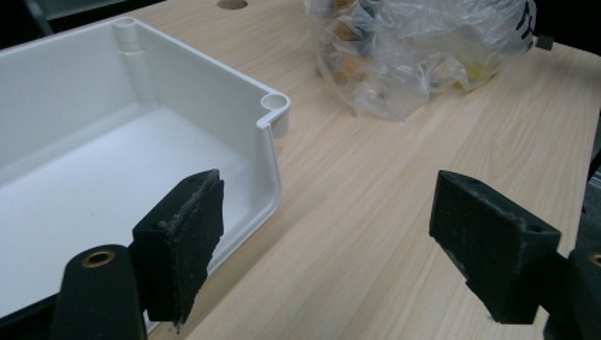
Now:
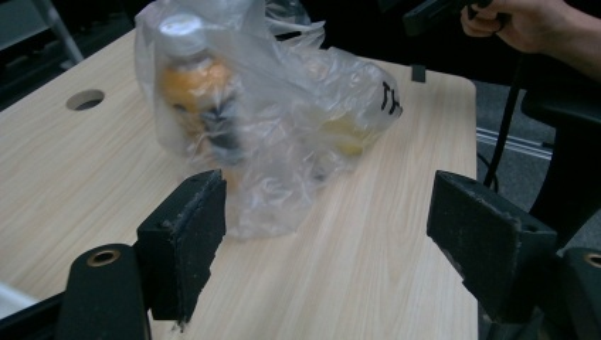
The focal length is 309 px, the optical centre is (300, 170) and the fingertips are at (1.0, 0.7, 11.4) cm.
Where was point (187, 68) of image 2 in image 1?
out of view
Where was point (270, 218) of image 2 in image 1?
[382, 104]
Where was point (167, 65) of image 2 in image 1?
out of view
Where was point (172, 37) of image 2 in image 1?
out of view
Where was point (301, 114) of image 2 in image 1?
[435, 17]
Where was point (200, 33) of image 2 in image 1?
out of view
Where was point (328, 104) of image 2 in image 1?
[465, 12]
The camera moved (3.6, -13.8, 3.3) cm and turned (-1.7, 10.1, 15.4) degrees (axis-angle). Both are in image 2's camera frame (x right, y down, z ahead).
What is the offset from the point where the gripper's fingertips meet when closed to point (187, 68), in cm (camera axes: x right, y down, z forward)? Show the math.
Same point in image 1: out of view, so can't triangulate
Depth by eye ≈ 22.5 cm
Right of the camera = (x - centre x) × depth / focal length = (187 - 300) × 22.5 / 309 = -8.2 cm
Down from the camera = (y - centre y) × depth / focal length = (68 - 170) × 22.5 / 309 = -7.4 cm
From the fingertips = (right, down, depth) - fingertips = (-8.2, -7.4, 22.5) - (1.0, 0.7, 11.4) = (-9.2, -8.1, 11.1) cm
If I closed now, would that point be between the fingertips? no
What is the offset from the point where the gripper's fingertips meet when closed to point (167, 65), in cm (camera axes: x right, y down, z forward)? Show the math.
Same point in image 1: out of view, so can't triangulate
Depth by eye ≈ 22.5 cm
Right of the camera = (x - centre x) × depth / focal length = (167 - 300) × 22.5 / 309 = -9.7 cm
Down from the camera = (y - centre y) × depth / focal length = (65 - 170) × 22.5 / 309 = -7.6 cm
From the fingertips = (right, down, depth) - fingertips = (-9.7, -7.6, 22.5) - (1.0, 0.7, 11.4) = (-10.7, -8.3, 11.1) cm
If I closed now, would that point be between the fingertips? no
